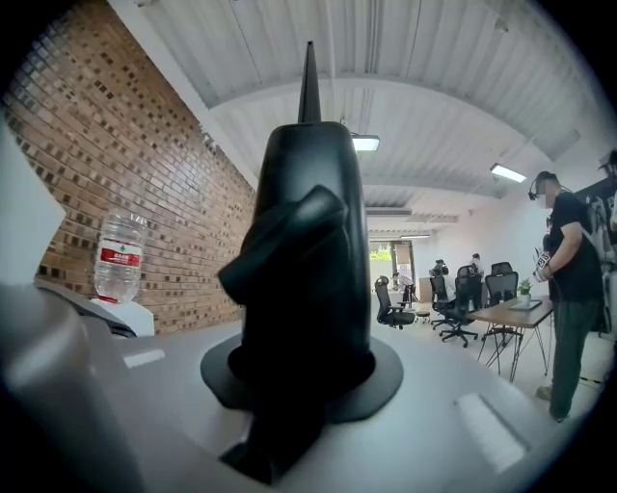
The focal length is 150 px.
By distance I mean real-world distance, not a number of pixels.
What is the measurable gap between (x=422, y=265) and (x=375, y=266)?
1470 millimetres

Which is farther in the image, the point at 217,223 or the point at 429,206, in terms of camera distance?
the point at 429,206

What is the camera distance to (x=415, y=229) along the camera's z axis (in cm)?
368.9

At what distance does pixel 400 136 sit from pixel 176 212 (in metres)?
2.384

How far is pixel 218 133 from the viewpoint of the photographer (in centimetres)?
111.9

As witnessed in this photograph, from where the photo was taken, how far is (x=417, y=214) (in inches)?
127.58

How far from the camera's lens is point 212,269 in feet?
3.955

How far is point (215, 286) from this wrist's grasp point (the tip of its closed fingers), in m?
1.460

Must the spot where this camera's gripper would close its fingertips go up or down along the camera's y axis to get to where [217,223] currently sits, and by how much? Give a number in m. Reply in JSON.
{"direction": "up", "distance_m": 0.229}

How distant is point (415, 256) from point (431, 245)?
66.3 centimetres

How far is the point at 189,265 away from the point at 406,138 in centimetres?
262.4

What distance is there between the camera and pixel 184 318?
0.838 metres

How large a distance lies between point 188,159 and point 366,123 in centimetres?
177.7

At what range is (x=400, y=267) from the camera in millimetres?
3677

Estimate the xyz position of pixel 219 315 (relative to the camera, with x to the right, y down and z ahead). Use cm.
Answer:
(-87.0, 72.7, 122.3)

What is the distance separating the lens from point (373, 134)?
1.410m

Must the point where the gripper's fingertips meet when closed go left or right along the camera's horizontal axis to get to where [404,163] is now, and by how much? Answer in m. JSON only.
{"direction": "right", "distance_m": 1.445}

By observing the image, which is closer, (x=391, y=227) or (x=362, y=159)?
(x=362, y=159)

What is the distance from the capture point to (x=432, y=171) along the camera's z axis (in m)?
1.815

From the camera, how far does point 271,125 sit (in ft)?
4.467

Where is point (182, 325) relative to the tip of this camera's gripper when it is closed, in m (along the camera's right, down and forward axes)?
(-0.931, 0.580, 0.698)

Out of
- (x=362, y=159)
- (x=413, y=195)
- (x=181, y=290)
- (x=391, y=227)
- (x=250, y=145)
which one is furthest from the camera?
(x=391, y=227)

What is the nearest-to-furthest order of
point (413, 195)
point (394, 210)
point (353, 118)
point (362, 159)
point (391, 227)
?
point (353, 118), point (362, 159), point (413, 195), point (394, 210), point (391, 227)

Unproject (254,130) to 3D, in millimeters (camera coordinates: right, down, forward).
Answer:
(-611, -1303, 1402)

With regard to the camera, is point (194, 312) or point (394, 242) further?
point (394, 242)

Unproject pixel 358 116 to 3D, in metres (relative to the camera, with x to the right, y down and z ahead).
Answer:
(0.536, -1.335, 1.210)

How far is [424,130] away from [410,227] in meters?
3.037
